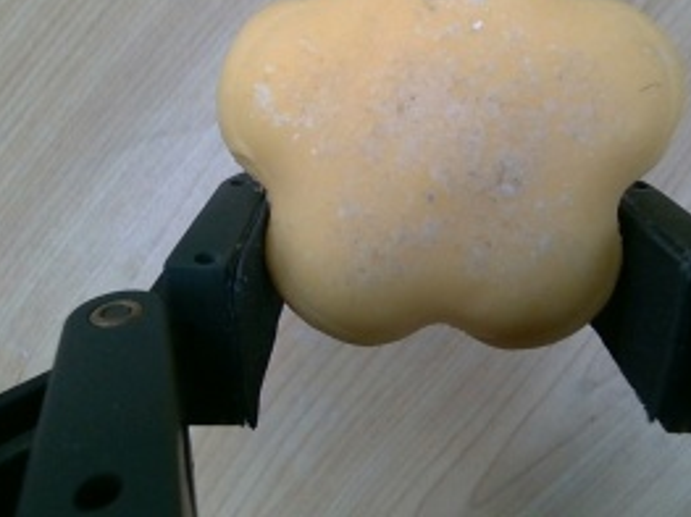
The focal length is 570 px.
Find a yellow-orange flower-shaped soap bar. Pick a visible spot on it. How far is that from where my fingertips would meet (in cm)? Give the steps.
Where the fingertips would meet: at (422, 240), depth ≈ 11.4 cm
Yellow-orange flower-shaped soap bar: at (453, 95), depth ≈ 7.4 cm
Forward = object depth - fingertip depth = 7.4 - 11.4 = -4.0 cm
Right of the fingertips ≈ 0.1 cm
Down from the fingertips ≈ -2.1 cm
Straight-line distance = √(forward² + right² + down²) = √((-4.0)² + 0.1² + (-2.1)²) = 4.5 cm
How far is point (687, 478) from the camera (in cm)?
16.7
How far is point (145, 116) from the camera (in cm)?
17.0
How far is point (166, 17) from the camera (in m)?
0.167
